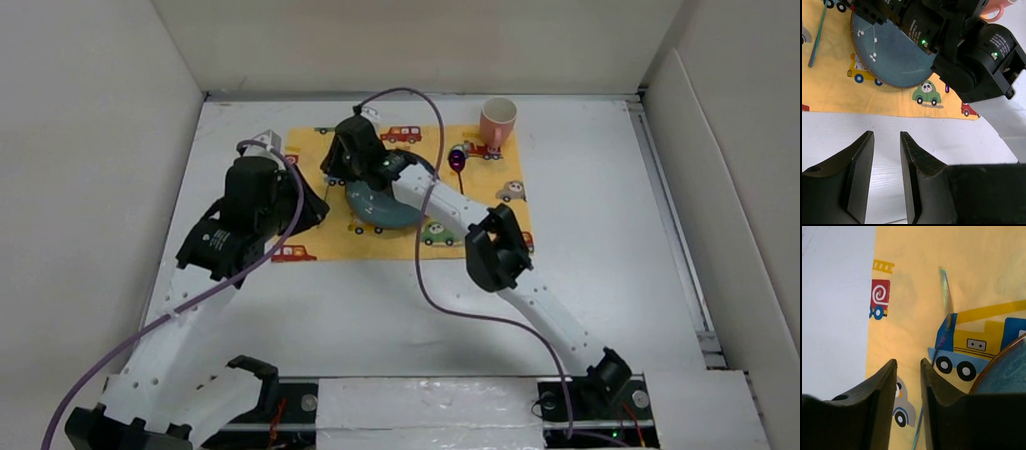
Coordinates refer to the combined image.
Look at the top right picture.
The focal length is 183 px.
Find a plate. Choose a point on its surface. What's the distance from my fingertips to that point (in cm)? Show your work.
Where the fingertips would meet: pixel (885, 134), depth ≈ 14.9 cm
Plate: pixel (891, 60), depth ≈ 38.2 cm
Ahead = object depth − fingertip depth = 38.2 − 14.9 = 23.3 cm
Right of the fingertips ≈ 0.3 cm
Down from the fingertips ≈ -12.9 cm
Straight-line distance = √(ahead² + right² + down²) = √(23.3² + 0.3² + (-12.9)²) = 26.6 cm
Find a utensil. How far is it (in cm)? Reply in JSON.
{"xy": [818, 35], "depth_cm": 31.9}
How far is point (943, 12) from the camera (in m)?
0.18
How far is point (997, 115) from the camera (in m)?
0.22
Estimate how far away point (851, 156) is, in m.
0.09
